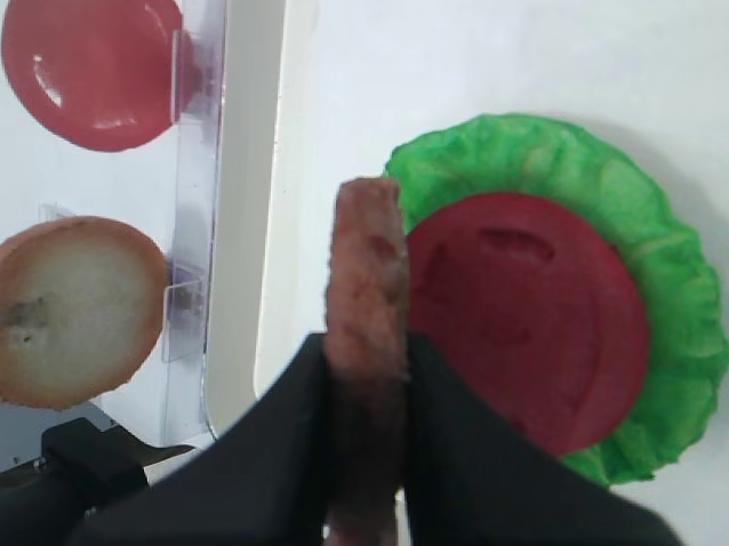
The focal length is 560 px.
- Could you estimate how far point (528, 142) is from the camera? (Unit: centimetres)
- Point (528, 142) sits about 16.1 cm away.
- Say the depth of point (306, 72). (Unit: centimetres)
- It's 23.6 cm away.
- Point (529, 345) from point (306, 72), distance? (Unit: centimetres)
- Straight line: 14.9 cm.
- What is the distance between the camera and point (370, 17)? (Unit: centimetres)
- About 21.3 cm.
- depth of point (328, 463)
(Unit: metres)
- 0.104 m or so.
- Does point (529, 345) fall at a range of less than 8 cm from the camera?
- no
